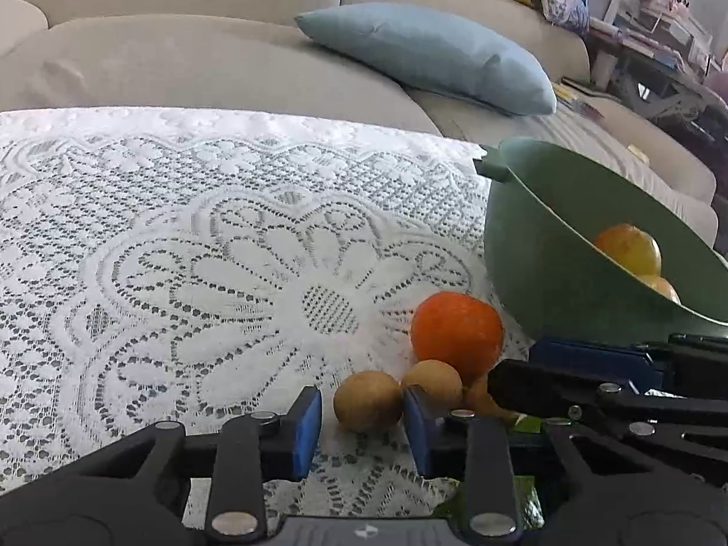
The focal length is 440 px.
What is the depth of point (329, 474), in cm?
15.5
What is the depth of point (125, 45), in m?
0.49
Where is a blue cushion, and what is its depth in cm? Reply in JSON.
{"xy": [433, 51], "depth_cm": 62.5}
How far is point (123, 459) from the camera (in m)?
0.08
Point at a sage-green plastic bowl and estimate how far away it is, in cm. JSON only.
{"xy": [537, 258], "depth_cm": 20.4}
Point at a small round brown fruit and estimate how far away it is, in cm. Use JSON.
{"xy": [367, 402], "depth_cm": 15.0}
